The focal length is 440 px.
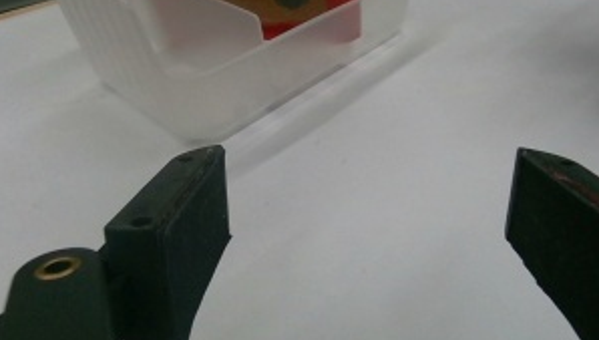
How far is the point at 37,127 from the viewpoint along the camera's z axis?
0.918 feet

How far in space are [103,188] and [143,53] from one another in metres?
0.076

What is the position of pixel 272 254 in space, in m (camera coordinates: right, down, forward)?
(-0.012, 0.038, 0.202)

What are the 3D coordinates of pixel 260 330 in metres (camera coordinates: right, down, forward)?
(-0.015, 0.063, 0.176)

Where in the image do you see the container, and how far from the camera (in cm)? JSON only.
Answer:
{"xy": [151, 61], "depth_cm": 21.4}

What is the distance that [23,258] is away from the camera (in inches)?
8.19

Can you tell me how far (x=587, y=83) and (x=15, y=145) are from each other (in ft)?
1.238

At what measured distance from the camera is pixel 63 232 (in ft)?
0.715

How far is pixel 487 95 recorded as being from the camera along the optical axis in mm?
287

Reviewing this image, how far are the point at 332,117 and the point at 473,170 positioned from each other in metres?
0.091

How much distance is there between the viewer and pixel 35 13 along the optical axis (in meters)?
0.408

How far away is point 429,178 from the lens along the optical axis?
0.233 metres

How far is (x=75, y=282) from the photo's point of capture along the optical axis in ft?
0.214

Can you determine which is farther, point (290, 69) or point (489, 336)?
point (290, 69)

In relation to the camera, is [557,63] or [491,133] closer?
[491,133]

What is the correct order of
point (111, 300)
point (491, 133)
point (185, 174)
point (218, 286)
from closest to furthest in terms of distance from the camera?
point (111, 300) → point (185, 174) → point (218, 286) → point (491, 133)

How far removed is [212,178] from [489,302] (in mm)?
142

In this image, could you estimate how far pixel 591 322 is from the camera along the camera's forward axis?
74 millimetres
